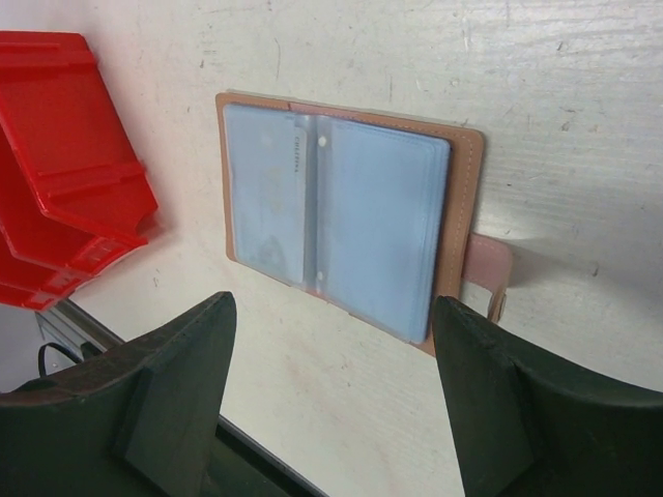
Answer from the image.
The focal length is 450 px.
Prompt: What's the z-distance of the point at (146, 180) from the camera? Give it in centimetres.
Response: 35.1

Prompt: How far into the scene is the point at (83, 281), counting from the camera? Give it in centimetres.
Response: 42.8

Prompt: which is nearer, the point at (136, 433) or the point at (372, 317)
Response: point at (136, 433)

